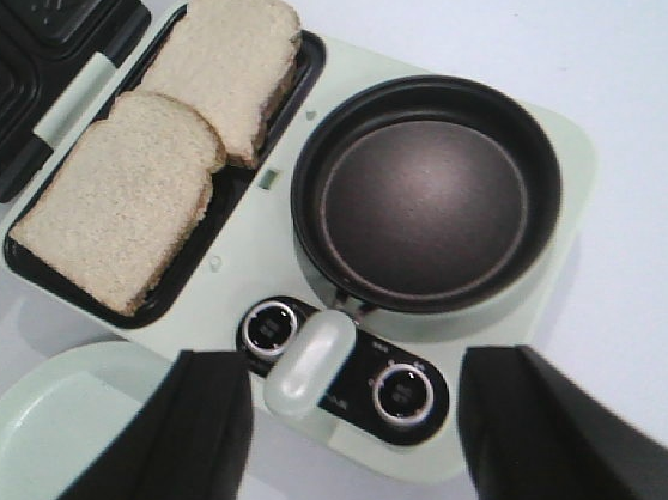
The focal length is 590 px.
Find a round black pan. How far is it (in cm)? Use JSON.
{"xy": [426, 197], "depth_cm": 38.0}
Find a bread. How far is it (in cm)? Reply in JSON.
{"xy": [224, 61], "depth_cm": 41.7}
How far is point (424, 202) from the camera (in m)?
0.38
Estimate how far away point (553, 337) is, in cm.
39.1
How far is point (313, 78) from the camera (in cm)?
42.4
